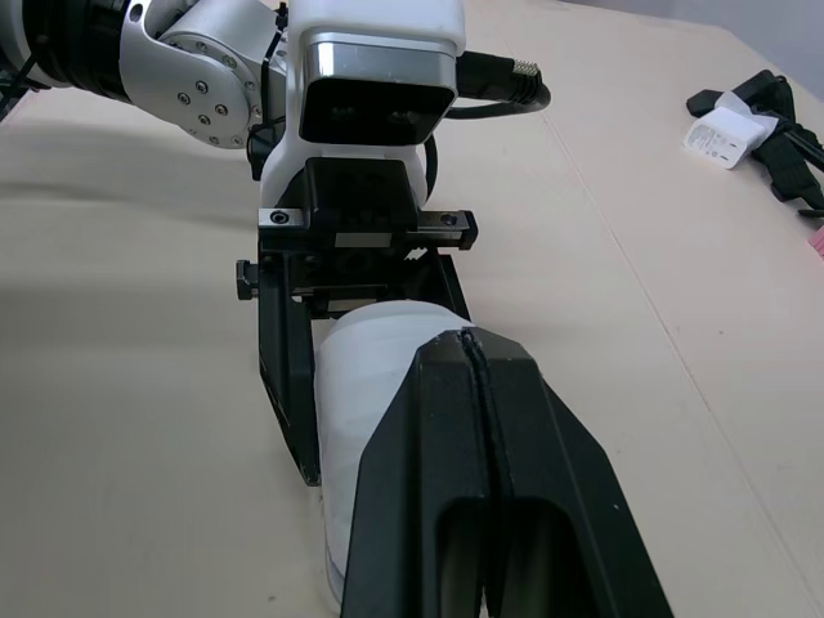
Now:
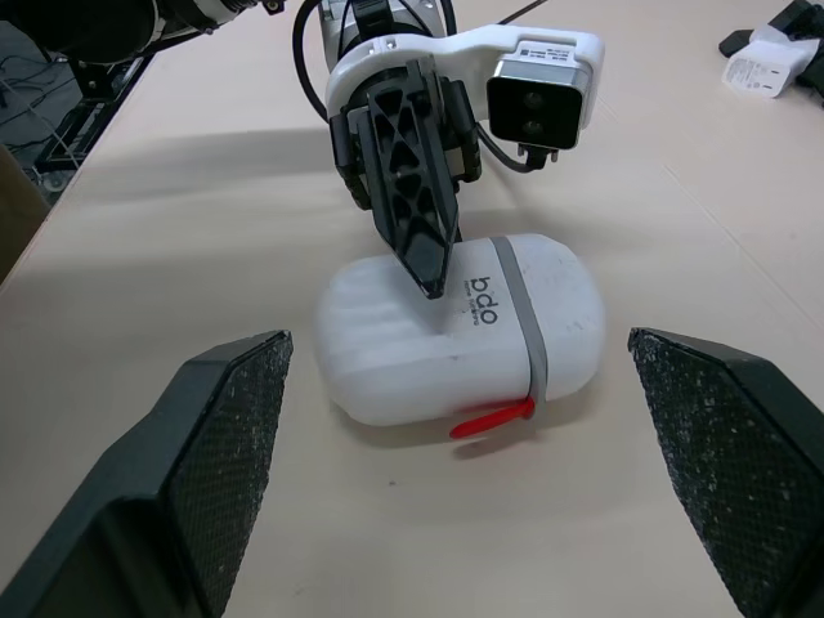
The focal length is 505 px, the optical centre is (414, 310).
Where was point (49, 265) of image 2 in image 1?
out of view
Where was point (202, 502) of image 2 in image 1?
on the gripper
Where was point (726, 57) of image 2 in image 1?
[692, 116]
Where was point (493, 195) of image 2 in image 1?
hidden
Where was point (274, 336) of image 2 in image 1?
on the gripper
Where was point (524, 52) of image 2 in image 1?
moved
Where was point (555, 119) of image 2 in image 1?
moved
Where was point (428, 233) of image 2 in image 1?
moved
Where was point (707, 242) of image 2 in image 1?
[642, 336]
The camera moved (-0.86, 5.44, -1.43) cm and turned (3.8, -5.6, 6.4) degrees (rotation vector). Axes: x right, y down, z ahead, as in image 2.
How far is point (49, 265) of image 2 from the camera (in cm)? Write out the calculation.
Match in image 1: out of view, so can't triangulate
Depth ≈ 27.1 cm
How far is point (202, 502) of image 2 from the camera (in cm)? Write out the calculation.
Match in image 1: it moves with the camera, so can't triangulate
Depth ≈ 6.3 cm
